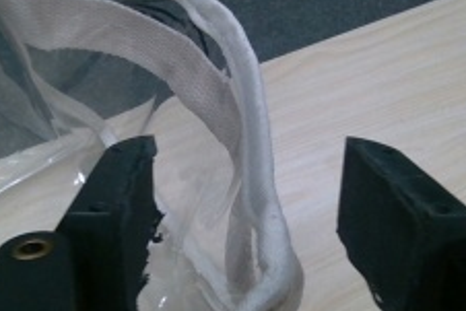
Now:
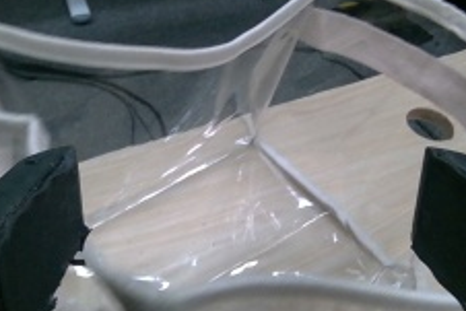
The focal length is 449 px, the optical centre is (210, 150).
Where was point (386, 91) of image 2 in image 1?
[459, 18]
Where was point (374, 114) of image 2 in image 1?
[439, 51]
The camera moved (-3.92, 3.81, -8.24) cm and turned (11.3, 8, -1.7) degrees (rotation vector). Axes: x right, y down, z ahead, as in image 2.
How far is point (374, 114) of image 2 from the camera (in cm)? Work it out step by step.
In image 1: (439, 51)
Lens distortion: small
Corrected for the turn = (439, 51) rotated by (-11.3, -8, 1.7) degrees = (362, 150)
Disparity in y = 150 - 114 = 36 px
Pixels from centre = 150 - 150 = 0 px
Depth = (focal length * move down - pixels from centre * move ahead) / disparity = (449 * 3.81 - 0 * (-8.24)) / 36 = (1710.69 - 0) / 36 = 1710.69 / 36 = 47.5 cm
